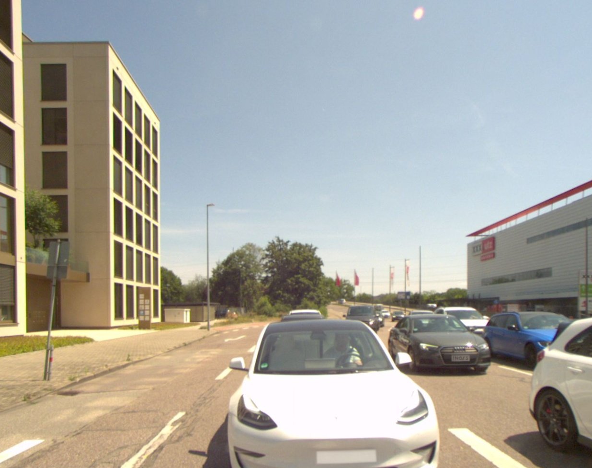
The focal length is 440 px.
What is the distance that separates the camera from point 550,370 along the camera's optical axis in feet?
15.0

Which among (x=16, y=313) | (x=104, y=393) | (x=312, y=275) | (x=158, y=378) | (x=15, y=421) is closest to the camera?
(x=15, y=421)

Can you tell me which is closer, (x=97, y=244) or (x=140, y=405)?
(x=140, y=405)

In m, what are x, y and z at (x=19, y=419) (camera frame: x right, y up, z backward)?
(-4.97, -3.29, -7.10)

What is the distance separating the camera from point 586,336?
14.2 ft

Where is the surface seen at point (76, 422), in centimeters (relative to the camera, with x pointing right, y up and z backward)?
(-368, -311, -664)

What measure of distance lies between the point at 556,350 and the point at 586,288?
50.9 m

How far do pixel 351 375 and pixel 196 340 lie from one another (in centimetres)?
2078

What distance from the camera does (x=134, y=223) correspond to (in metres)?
40.8

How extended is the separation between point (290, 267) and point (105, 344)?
55463 mm

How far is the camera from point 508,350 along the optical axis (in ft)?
39.2

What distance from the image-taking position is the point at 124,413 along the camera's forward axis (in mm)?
7234

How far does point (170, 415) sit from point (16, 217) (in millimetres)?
20391

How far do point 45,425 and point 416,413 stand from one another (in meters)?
6.20

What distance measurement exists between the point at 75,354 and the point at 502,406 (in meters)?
15.8

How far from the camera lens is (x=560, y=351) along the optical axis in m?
4.63

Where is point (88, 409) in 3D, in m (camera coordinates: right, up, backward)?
(-3.99, -3.33, -7.67)

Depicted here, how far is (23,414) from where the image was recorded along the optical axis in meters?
7.48

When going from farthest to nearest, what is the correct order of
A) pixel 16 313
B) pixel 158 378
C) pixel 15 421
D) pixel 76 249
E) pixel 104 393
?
pixel 76 249, pixel 16 313, pixel 158 378, pixel 104 393, pixel 15 421

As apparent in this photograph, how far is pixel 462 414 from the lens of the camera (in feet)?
21.2

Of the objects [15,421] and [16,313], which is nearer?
[15,421]

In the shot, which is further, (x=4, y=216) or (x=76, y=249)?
(x=76, y=249)

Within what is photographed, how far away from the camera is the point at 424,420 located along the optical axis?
11.6 feet
